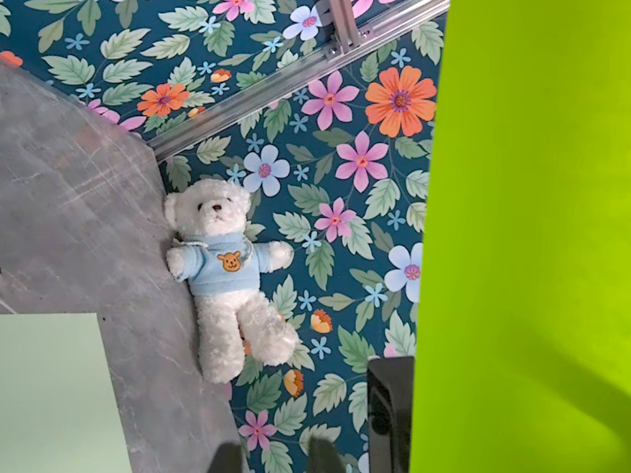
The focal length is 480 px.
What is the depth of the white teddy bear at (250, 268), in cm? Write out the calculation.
Actual span ≈ 18.1 cm
Endpoints: (190, 288), (292, 255)
Span in the image = sqrt((292 - 190)^2 + (288 - 255)^2) = 107 px
Distance from the camera = focal length * actual span / span in the image = 480 * 18.1 / 107 = 81.2 cm
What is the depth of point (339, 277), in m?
0.820
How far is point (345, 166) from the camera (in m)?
0.847
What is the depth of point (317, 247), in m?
0.841
